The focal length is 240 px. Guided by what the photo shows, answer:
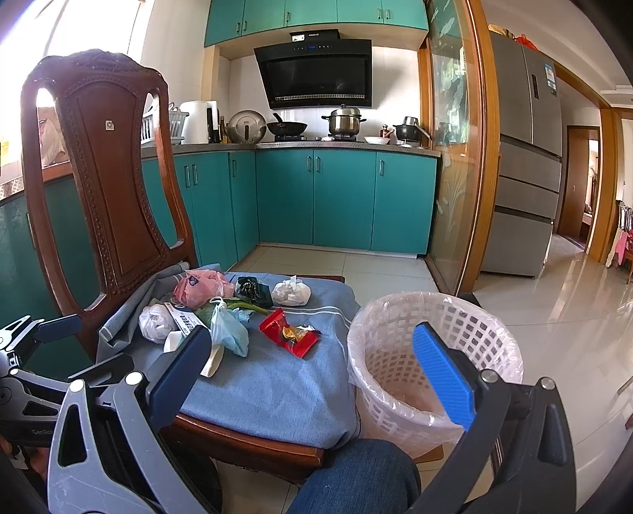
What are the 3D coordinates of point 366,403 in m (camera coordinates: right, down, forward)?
(0.067, 0.184, 0.261)

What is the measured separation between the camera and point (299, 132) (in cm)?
167.4

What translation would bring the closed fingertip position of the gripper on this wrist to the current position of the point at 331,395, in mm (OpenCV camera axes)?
(21, 139, 142)

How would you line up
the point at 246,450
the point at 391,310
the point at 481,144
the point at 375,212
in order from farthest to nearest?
1. the point at 375,212
2. the point at 481,144
3. the point at 391,310
4. the point at 246,450

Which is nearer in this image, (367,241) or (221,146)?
(221,146)

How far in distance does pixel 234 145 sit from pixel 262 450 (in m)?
1.425

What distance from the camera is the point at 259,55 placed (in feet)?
4.403

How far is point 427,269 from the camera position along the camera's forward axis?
1531 mm

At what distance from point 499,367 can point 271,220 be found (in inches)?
65.32

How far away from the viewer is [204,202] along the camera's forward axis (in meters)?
1.108

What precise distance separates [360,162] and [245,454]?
1.576m

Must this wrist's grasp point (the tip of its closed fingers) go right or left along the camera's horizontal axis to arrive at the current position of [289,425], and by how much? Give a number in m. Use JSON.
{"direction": "left", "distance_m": 0.029}

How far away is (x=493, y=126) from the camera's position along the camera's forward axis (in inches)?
32.19

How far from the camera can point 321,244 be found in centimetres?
176.1

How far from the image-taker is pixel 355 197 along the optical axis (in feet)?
5.180

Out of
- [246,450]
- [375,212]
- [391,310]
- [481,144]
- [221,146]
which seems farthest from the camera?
[375,212]

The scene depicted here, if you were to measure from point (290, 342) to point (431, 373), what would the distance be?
27.4 centimetres

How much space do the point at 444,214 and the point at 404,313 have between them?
1178 millimetres

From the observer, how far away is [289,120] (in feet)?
6.028

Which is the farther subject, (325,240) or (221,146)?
(325,240)

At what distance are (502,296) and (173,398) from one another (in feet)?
5.443

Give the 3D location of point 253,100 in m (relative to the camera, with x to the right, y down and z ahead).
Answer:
(-0.555, -1.428, 1.837)

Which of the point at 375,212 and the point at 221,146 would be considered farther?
the point at 375,212

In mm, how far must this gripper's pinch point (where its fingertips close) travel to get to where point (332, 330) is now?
262

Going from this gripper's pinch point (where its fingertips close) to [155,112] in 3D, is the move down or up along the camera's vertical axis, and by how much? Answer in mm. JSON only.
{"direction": "up", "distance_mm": 397}

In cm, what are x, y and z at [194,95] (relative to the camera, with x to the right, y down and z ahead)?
(-92.3, -124.6, 139.9)

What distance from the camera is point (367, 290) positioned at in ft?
4.299
